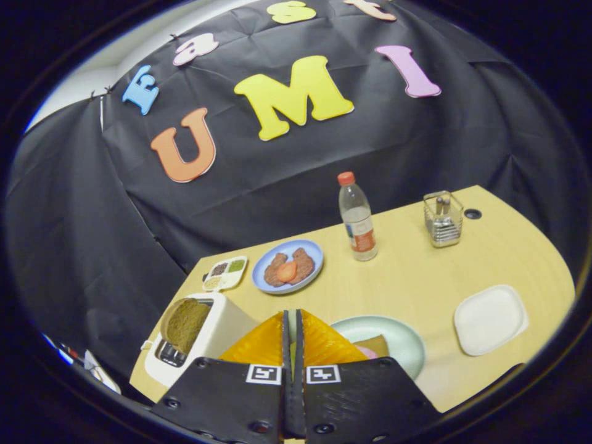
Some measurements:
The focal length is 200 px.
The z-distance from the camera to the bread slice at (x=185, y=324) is 19.3 cm.
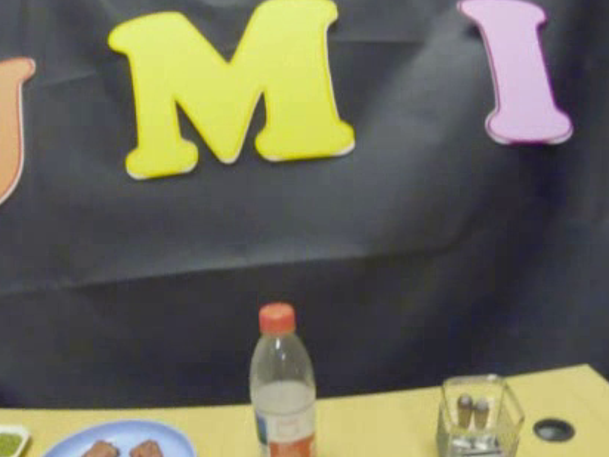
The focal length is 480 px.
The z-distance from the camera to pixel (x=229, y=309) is 75.4 cm.
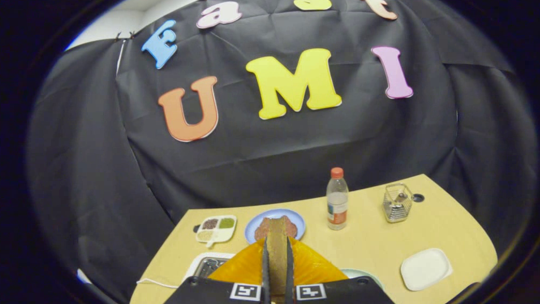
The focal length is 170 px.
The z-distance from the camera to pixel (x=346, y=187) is 42.5 cm.
